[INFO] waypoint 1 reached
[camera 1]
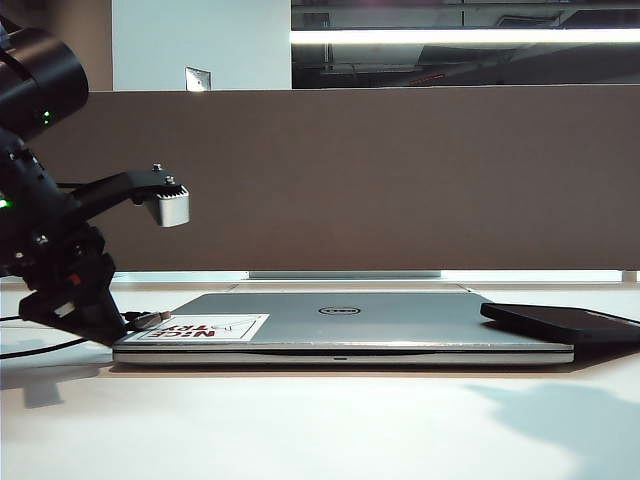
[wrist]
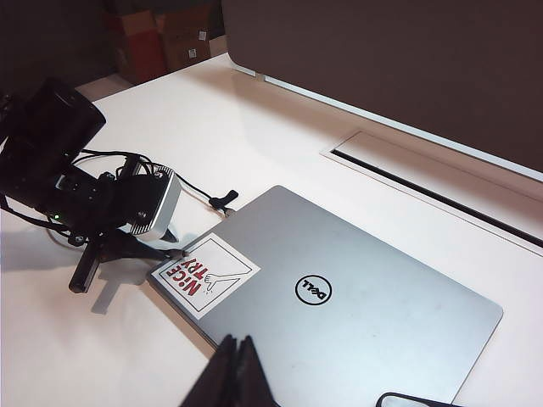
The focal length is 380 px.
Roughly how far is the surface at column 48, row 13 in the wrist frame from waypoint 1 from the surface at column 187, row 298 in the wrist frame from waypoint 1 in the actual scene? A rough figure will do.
109 in
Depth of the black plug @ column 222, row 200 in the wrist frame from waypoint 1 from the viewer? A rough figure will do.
22 in
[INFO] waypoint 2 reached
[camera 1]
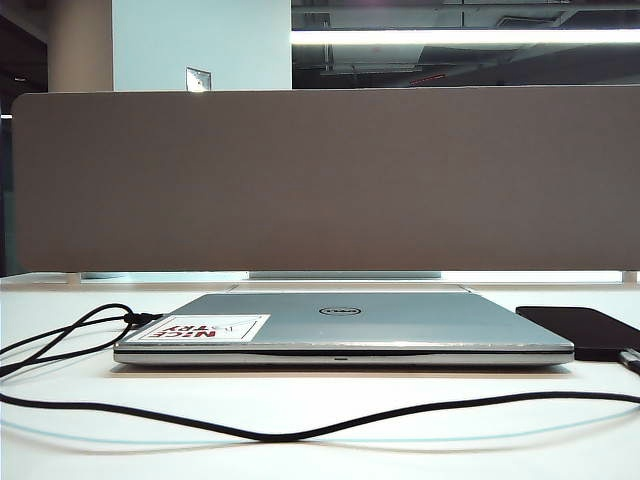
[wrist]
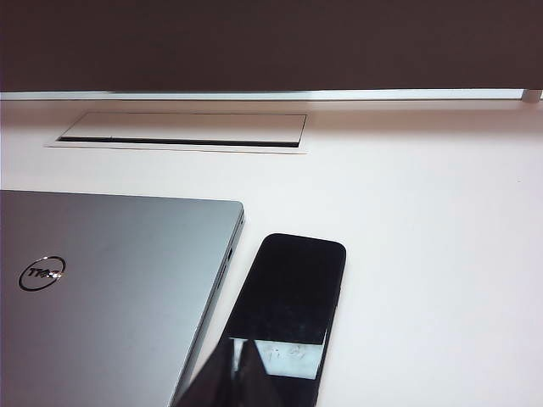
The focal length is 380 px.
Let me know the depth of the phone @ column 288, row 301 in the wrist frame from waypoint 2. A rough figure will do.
13 in
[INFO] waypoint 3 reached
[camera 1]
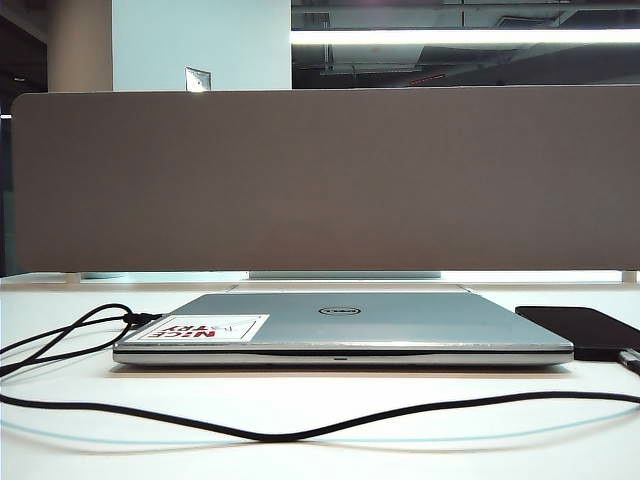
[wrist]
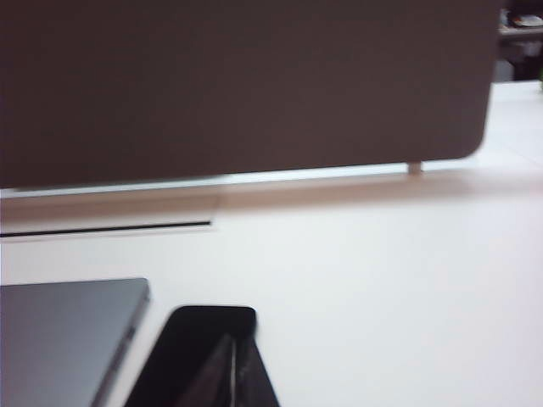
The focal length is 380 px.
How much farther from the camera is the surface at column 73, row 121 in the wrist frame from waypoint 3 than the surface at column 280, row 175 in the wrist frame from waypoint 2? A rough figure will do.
4 in
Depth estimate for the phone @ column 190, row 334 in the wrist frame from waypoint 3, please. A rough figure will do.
13 in
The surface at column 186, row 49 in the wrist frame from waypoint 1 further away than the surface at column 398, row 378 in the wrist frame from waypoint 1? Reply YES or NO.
YES
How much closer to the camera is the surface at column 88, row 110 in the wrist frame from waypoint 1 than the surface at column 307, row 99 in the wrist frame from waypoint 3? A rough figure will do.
9 in
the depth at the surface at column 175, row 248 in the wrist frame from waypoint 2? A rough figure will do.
14 in
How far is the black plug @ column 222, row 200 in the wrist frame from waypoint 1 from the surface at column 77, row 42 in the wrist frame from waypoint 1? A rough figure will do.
105 in
